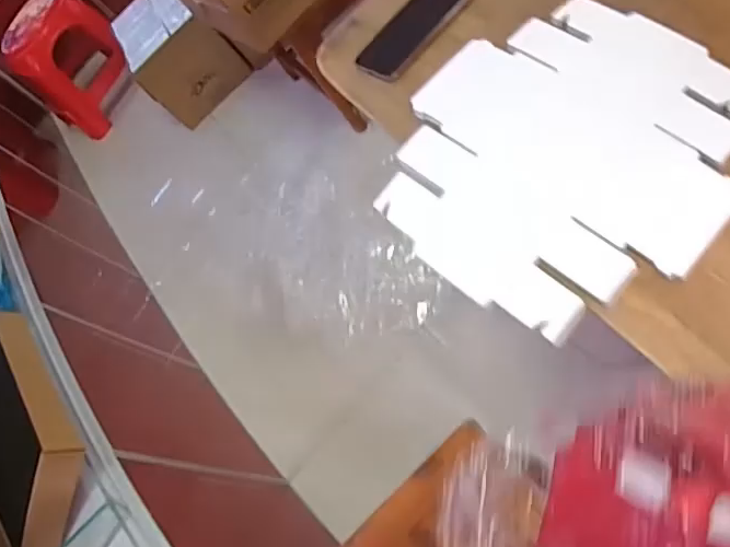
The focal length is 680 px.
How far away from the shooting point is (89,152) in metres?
2.337

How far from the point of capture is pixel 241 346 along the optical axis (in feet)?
5.299

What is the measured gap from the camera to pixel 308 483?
1.472 m

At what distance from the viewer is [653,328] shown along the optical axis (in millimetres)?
549

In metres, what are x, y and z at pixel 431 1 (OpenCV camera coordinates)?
(0.061, -0.352, 0.827)

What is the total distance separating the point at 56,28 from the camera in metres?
2.053

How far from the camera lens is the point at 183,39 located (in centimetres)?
198.0

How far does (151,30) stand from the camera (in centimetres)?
187.7

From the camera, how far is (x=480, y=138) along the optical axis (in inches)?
27.31

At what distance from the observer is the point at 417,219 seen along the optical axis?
69.5 centimetres
